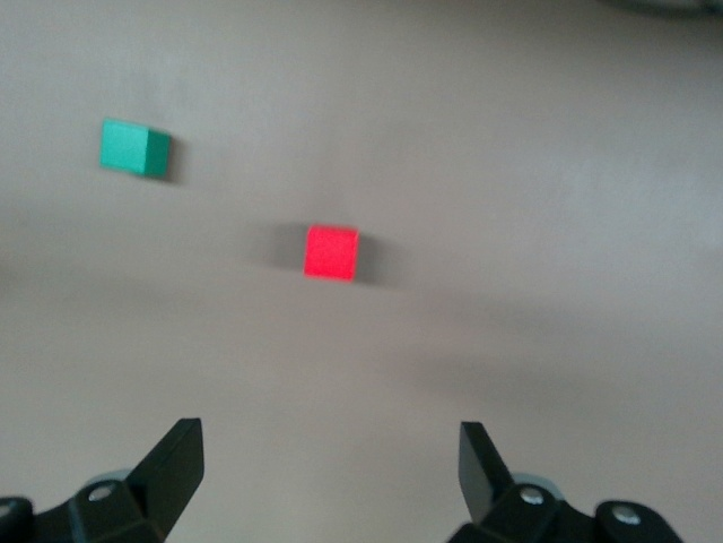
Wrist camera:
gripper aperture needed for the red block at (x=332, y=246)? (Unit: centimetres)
My estimate is 5.4 cm.
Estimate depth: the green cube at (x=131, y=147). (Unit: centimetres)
I'd say 45.4 cm.
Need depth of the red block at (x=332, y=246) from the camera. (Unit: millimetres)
459 mm, roughly.
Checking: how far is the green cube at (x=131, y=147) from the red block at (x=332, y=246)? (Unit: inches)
About 9.2 in, straight-line.
